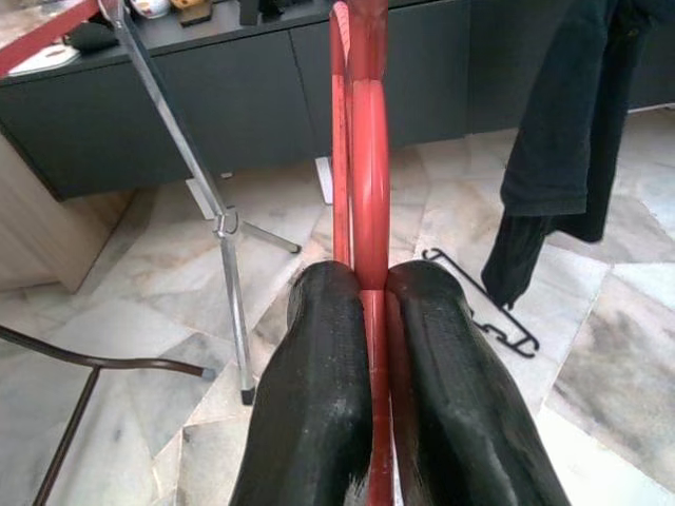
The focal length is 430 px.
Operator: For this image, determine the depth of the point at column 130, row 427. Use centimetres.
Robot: roughly 88.1 cm
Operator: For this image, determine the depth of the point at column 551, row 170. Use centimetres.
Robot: roughly 50.4 cm
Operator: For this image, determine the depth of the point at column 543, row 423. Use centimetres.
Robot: roughly 75.6 cm
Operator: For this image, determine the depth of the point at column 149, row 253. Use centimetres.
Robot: roughly 128.0 cm
